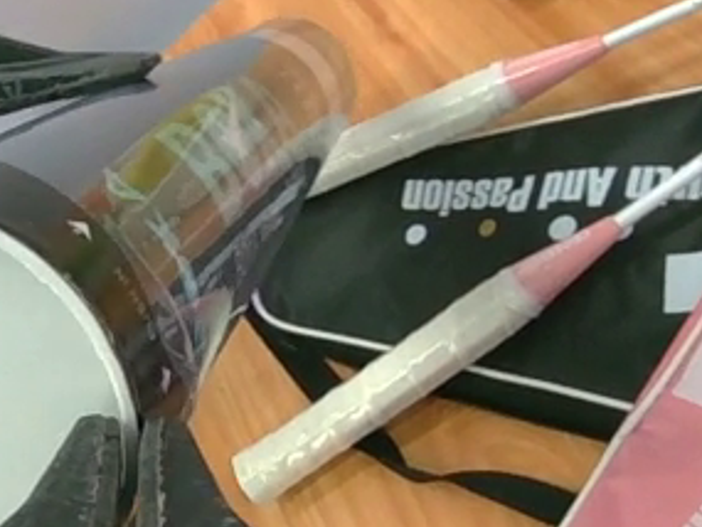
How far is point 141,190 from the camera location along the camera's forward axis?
178 millimetres

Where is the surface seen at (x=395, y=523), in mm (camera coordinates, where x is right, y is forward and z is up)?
(18, 488, -118)

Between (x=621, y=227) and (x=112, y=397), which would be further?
(x=621, y=227)

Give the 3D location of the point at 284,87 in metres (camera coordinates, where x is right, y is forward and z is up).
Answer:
(-0.020, 0.306, 0.050)

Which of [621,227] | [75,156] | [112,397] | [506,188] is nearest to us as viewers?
[112,397]

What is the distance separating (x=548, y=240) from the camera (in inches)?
19.49

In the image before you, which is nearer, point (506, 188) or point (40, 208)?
point (40, 208)

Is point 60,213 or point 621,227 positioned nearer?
point 60,213

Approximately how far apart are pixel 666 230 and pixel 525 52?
14.8cm

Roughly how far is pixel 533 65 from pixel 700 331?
6.06 inches

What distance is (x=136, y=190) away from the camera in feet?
0.576

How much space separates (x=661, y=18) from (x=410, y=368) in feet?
0.605

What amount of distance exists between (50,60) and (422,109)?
0.298 metres

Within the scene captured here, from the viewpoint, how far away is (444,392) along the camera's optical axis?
1.634ft

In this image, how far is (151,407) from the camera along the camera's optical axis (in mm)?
144

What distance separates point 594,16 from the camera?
1.835ft

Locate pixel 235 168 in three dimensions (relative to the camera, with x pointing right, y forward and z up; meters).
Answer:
(-0.026, 0.230, 0.021)

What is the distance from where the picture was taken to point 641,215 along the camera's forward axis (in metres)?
0.462

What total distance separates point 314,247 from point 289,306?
34 millimetres

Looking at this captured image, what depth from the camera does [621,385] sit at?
44.8 centimetres

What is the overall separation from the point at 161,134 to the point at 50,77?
0.172 feet

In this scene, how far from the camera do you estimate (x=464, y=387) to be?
0.490 m

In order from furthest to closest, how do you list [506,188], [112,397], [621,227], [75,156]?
[506,188] → [621,227] → [75,156] → [112,397]
